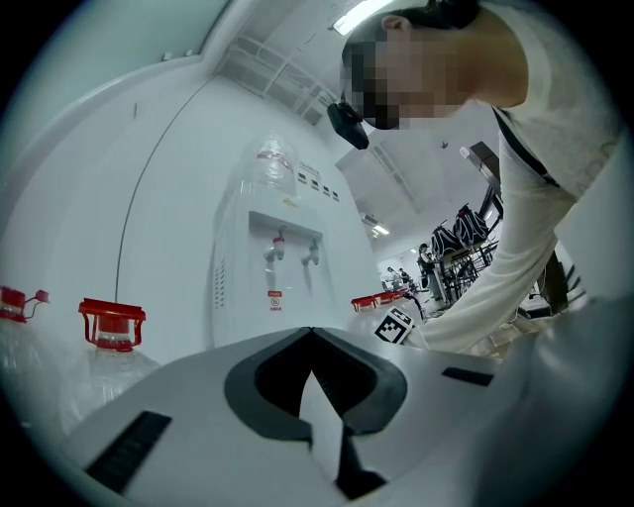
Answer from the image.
Q1. Estimate the distance from the camera to the point at (194,305). A rough figure will do. Answer in a sentence.
A1. The estimated depth of the point at (194,305) from the camera is 38 centimeters.

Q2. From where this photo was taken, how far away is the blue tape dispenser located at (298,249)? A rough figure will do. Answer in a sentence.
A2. I can't find the blue tape dispenser in this picture.

Q3. From this vantage point, how far off is the point at (289,320)? A rough figure will do. Answer in a sentence.
A3. The estimated depth of the point at (289,320) from the camera is 32 centimeters.

